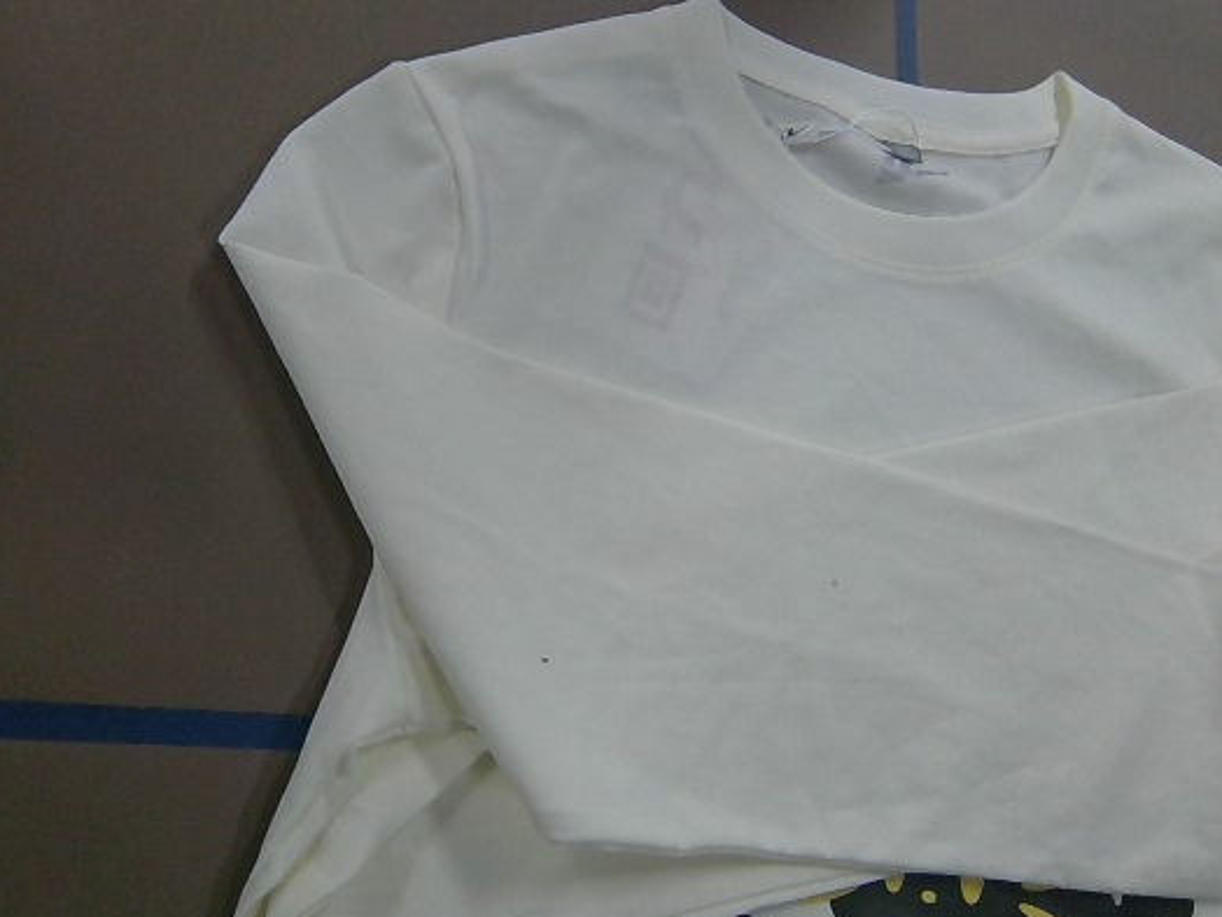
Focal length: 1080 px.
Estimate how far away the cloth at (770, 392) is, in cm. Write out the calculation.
True span: about 31.4 cm
Opposite edges: (770, 38), (770, 906)
Span in pixels = 906 - 38 = 868 px
Distance = focal length * true span / span in pixels = 1080 * 31.4 / 868 = 39.1 cm
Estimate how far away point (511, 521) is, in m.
0.35
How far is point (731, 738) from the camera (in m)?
0.35
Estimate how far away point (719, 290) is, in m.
0.39
